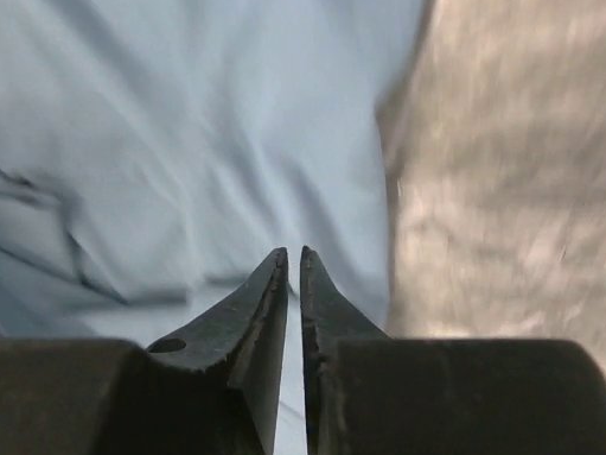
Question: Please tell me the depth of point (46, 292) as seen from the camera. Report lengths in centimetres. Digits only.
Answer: 29.4

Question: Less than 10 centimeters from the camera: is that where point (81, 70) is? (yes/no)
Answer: No

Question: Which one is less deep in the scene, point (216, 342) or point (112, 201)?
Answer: point (216, 342)

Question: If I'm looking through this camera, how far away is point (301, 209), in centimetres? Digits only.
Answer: 19.7

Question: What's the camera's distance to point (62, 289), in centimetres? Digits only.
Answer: 29.3

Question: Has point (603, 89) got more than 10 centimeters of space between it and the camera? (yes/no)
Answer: Yes

